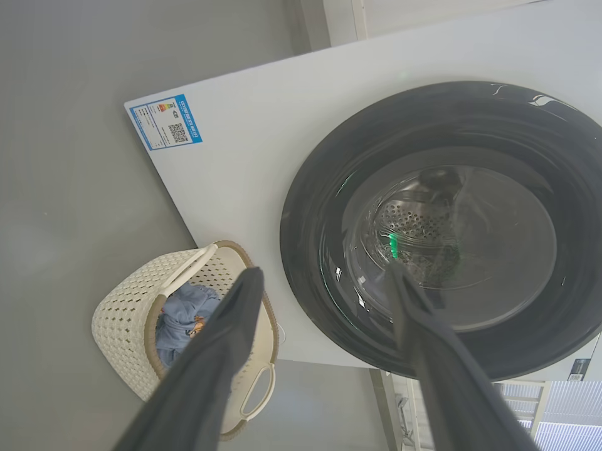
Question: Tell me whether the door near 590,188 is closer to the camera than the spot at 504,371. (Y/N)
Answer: Y

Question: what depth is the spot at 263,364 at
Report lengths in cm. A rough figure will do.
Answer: Approx. 58 cm

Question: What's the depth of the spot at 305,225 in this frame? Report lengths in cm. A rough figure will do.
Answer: Approx. 44 cm

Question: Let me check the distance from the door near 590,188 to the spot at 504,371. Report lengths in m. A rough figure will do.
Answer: Approx. 0.30 m

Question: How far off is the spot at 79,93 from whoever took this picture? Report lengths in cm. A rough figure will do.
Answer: Approx. 42 cm

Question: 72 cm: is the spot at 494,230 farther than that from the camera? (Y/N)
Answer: N

